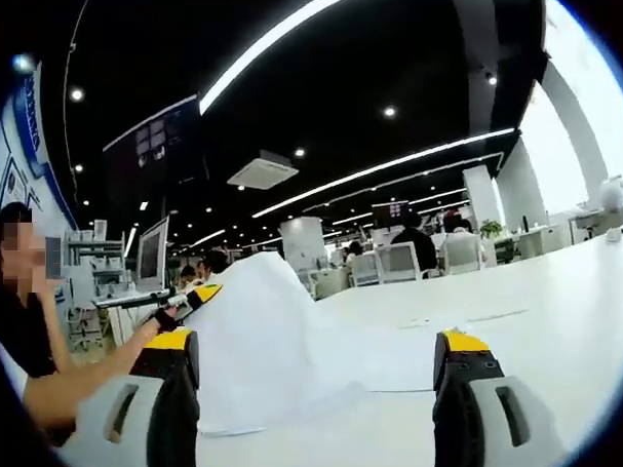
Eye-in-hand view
Report the depth value at the spot at (151, 173).
0.66 meters
At what distance from the camera does the spot at (277, 406) appear?
0.20 meters
Ranking the spot at (343, 231) and the spot at (252, 172) by distance from the camera, which comes out farther?
The spot at (343, 231)
Need depth of the spot at (417, 206) from the camera.
5.74 meters
Say the depth of the spot at (476, 202).
4.35 meters
i need the depth for the spot at (372, 410)
0.17 meters
